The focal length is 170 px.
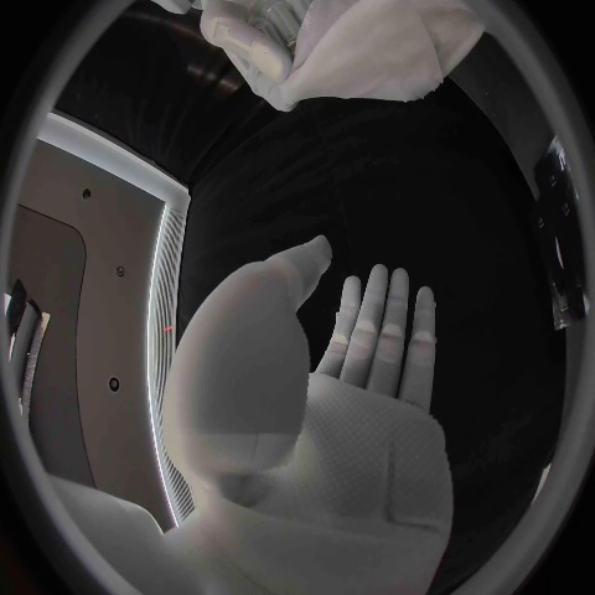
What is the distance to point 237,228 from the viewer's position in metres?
0.79

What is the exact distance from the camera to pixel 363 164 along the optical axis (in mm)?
503

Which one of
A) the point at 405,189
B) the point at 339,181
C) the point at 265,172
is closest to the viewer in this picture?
the point at 405,189

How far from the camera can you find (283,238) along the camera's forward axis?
63.7 centimetres

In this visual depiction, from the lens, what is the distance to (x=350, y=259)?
1.656 ft

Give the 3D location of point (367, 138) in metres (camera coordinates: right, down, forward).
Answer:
(0.257, -0.487, 0.499)

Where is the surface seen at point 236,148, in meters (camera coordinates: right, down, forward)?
(-0.416, -0.800, 0.905)

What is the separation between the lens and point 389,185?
0.45 m

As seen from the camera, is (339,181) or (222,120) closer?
(339,181)

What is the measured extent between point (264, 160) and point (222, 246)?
0.42 metres

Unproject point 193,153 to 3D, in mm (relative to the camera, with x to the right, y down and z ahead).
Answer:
(-791, -882, 949)

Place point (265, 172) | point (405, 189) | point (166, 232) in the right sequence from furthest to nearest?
point (166, 232)
point (265, 172)
point (405, 189)

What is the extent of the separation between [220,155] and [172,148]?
1.279 ft

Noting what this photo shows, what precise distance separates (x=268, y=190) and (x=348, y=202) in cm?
38.6

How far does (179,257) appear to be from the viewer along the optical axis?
43.95 inches

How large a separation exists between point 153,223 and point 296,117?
1138 mm

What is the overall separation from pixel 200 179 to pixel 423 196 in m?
1.50

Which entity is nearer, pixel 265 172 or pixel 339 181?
pixel 339 181

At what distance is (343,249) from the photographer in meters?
0.52

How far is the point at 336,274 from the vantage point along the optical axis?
523 millimetres

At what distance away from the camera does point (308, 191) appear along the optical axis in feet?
1.98

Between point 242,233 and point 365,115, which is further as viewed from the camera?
point 242,233

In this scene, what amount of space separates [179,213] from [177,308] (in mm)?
634
